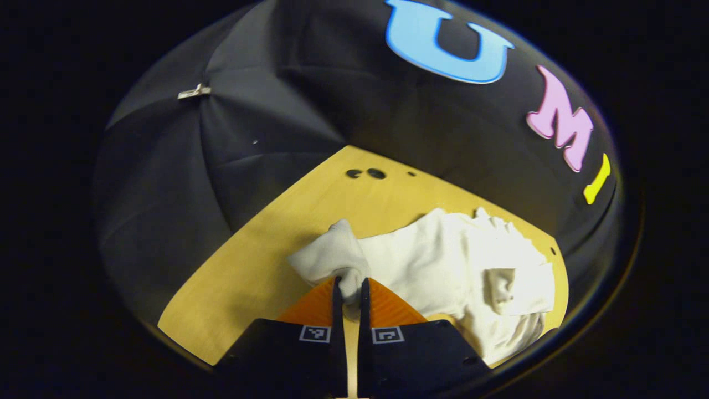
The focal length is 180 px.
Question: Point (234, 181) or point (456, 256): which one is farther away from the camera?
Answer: point (234, 181)

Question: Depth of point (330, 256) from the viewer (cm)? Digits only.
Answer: 15.3

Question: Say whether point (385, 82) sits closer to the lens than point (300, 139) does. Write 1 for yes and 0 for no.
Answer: 1

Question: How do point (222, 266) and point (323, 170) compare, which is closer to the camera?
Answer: point (222, 266)

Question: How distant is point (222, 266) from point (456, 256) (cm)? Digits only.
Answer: 35.7

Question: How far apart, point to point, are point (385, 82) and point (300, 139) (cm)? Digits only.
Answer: 31.0

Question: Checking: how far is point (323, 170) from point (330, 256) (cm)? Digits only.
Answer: 33.3

